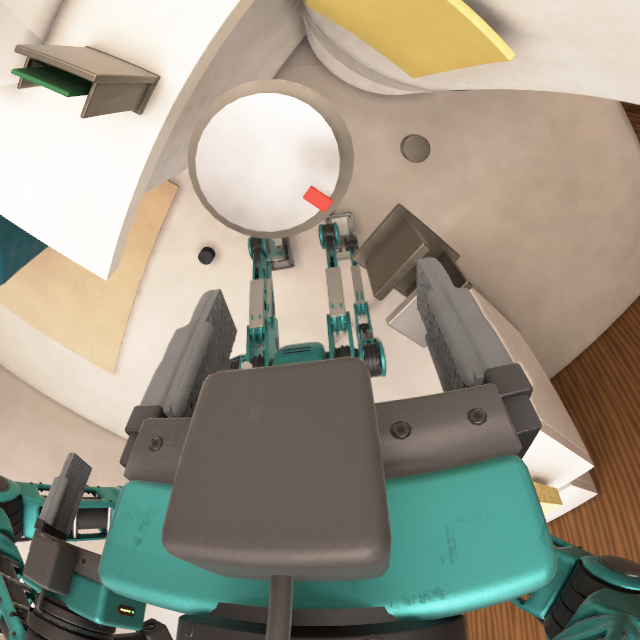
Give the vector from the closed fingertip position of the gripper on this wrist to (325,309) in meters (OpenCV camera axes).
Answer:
(0.026, -0.040, 1.411)

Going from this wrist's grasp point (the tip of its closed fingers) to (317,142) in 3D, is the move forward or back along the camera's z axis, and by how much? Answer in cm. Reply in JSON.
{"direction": "forward", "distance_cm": 12.3}

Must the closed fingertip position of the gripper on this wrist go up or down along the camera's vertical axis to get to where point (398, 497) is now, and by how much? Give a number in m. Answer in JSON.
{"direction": "down", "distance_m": 0.045}

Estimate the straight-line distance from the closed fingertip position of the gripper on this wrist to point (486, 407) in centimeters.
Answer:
10.5

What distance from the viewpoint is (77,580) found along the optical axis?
119 mm

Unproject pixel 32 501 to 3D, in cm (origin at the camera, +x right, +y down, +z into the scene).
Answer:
(-36.9, 23.3, 25.0)

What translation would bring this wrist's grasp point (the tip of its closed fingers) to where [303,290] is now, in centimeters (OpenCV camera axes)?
(-7.7, -12.6, 134.5)

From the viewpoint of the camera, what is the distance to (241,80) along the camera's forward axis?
0.64 metres

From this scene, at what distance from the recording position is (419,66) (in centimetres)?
29.5

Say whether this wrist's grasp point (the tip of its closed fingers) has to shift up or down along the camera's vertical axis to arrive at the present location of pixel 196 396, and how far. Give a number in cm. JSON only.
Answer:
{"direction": "down", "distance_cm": 4.0}

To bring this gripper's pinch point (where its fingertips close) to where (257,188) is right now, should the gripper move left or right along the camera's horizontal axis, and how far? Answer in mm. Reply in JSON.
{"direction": "left", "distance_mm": 64}

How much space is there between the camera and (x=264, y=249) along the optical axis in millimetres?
882

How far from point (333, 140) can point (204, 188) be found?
0.464ft

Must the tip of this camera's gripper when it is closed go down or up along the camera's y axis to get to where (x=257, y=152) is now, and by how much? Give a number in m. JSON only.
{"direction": "up", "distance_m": 0.154}

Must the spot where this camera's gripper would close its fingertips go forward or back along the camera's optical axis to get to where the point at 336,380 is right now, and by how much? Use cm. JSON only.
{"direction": "back", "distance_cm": 10.6}

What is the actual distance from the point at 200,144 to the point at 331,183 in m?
0.14

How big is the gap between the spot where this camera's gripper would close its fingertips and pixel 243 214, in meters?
0.21

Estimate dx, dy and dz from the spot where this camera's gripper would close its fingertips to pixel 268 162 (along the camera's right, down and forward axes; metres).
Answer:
(-0.051, -0.145, 0.134)

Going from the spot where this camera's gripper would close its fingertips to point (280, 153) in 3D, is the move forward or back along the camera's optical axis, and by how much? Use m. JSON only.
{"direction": "forward", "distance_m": 0.129}

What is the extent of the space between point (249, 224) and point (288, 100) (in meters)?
0.14
